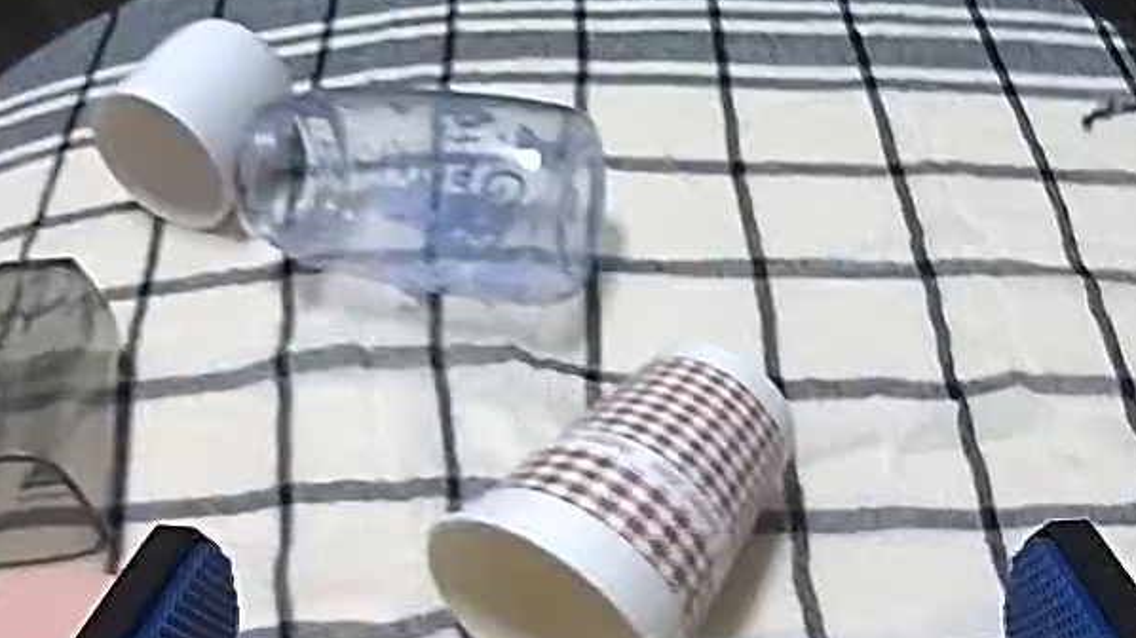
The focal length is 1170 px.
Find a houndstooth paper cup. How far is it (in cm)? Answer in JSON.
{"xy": [586, 572], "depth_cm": 26.1}
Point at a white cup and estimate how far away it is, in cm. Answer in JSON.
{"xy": [175, 128], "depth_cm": 41.9}
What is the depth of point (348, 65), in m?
0.528
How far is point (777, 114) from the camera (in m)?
0.479
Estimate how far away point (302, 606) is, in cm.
33.4
